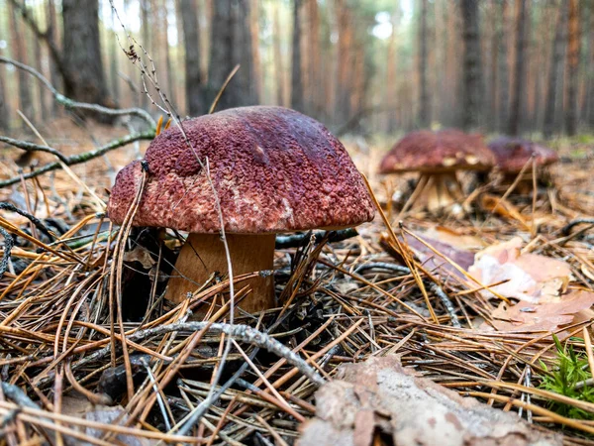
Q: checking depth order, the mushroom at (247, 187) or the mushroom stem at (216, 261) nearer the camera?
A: the mushroom
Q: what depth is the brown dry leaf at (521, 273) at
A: about 266 millimeters
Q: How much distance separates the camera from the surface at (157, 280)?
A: about 227 millimeters
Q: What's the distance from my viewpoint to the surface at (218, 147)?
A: about 192 millimeters
